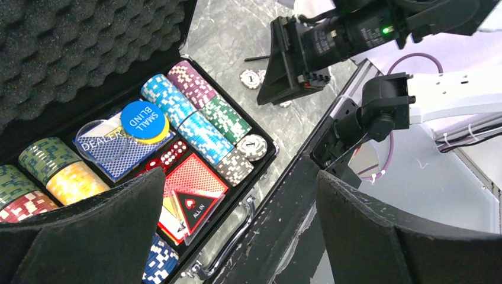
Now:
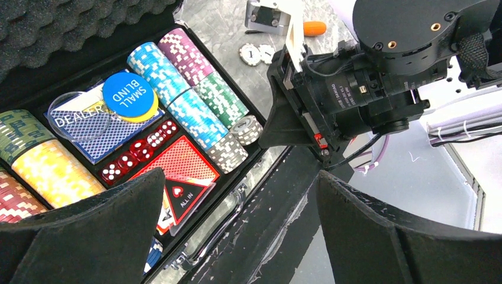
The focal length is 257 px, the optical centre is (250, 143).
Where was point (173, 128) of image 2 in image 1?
[184, 147]
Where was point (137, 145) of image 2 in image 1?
[152, 163]
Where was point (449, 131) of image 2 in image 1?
[455, 135]
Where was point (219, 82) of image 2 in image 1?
[223, 104]
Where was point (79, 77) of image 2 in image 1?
[101, 108]
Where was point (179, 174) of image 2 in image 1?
[191, 188]
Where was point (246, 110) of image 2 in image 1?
[249, 127]
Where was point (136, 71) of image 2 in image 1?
[149, 99]
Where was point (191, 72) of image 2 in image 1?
[197, 97]
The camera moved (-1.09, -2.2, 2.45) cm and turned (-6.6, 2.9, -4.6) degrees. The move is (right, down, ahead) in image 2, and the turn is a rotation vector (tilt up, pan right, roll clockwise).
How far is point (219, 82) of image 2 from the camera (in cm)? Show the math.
Same point in image 1: (223, 104)
Lens distortion: small
Corrected for the turn = (223, 104) rotated by (6.6, -2.9, 4.6) degrees = (213, 70)
Parallax in y = 70 − 82 = -12 px
Pixels from centre = 70 − 143 = -73 px
Depth = (focal length × move down − pixels from centre × move ahead) ÷ parallax = (257 × (-2.2) − (-73) × 2.45) ÷ (-12) = (-565.4 − (-178.85)) ÷ (-12) = -386.55 ÷ (-12) = 32.2 cm
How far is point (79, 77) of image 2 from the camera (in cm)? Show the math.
Same point in image 1: (101, 108)
Lens distortion: small
Corrected for the turn = (101, 108) rotated by (6.6, -2.9, 4.6) degrees = (84, 62)
Parallax in y = 62 − 77 = -15 px
Pixels from centre = 62 − 143 = -81 px
Depth = (focal length × move down − pixels from centre × move ahead) ÷ parallax = (257 × (-2.2) − (-81) × 2.45) ÷ (-15) = (-565.4 − (-198.45)) ÷ (-15) = -366.95 ÷ (-15) = 24.5 cm
